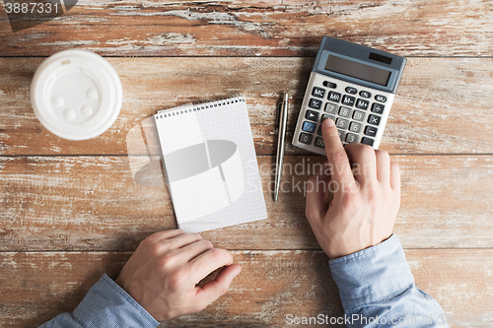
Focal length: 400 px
**Question:** Hey, how wide's the calculator near (348, 94)?
(A) 5.3 cm (B) 14.7 cm (C) 10.5 cm (D) 7.5 cm
**Answer:** (C)

**Question:** Width across the silver ballpoint pen near (281, 143), please. Use cm.
**Answer:** 0.8 cm.

**Question:** Give your best guess for how wide the plastic cup lid near (76, 95) is.
(A) 15.4 cm (B) 9.2 cm
**Answer:** (B)

**Question:** From this vantage point, how far off is the notepad near (211, 164)?
(A) 31.1 cm (B) 47.6 cm
**Answer:** (B)

**Question:** How wide is the notepad near (211, 164) where the fingers would close on it?
(A) 1.3 cm (B) 2.6 cm (C) 5.4 cm (D) 11.1 cm
**Answer:** (D)

**Question:** What's the range from the camera to the plastic cup lid near (76, 95)?
(A) 40.8 cm (B) 59.8 cm
**Answer:** (A)

